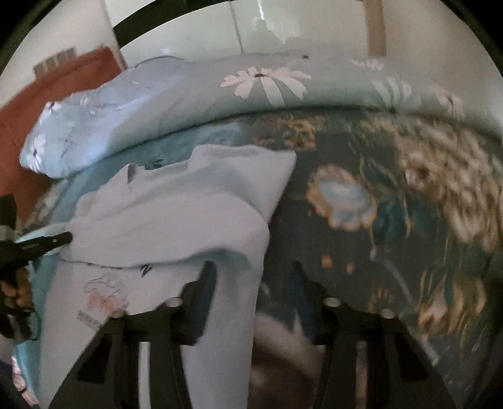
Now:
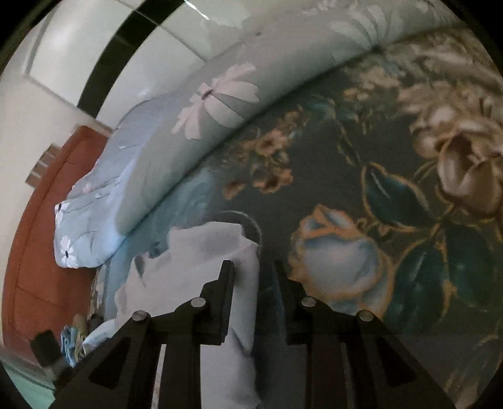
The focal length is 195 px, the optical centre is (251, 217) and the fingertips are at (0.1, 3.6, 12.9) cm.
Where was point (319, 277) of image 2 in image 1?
[328, 196]
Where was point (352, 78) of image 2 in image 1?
[368, 118]
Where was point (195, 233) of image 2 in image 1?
[232, 150]
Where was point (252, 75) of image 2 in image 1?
[307, 81]
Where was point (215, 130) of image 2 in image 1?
[260, 100]
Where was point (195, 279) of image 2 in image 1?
[209, 189]
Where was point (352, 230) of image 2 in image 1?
[351, 180]
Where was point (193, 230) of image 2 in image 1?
[230, 148]
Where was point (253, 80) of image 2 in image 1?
[306, 84]
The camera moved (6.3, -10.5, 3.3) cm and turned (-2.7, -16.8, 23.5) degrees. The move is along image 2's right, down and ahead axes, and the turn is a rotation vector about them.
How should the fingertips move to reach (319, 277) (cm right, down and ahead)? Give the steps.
In image 1: (328, 196)
Lens distortion: small
Corrected for the turn = (328, 196) rotated by (2.7, 16.8, -23.5) degrees = (384, 135)
Shift in y = 135 - 277 = -142 px
Pixels from centre = 135 - 217 = -82 px
Depth = (focal length × move down - pixels from centre × move ahead) / shift = (195 × (-10.5) - (-82) × 3.3) / (-142) = (-2047.5 - (-270.6)) / (-142) = -1776.9 / (-142) = 12.5 cm
Right of the camera ≈ 4.7 cm
Down from the camera ≈ 4.1 cm
From the fingertips = (right, down, depth) - fingertips = (4.7, 4.1, 12.5) - (0.1, 3.6, 12.9) = (4.6, 0.5, -0.4) cm
If I closed now, would that point be between the fingertips? maybe
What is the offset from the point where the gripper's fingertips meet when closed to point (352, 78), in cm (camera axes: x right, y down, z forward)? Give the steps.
In image 1: (368, 118)
Lens distortion: too large to triangulate
Depth by eye ≈ 16.1 cm
Right of the camera ≈ 12.0 cm
Down from the camera ≈ -16.4 cm
From the fingertips = (right, down, depth) - fingertips = (12.0, -16.4, 16.1) - (0.1, 3.6, 12.9) = (11.9, -20.0, 3.2) cm
If I closed now, would that point be between the fingertips? no
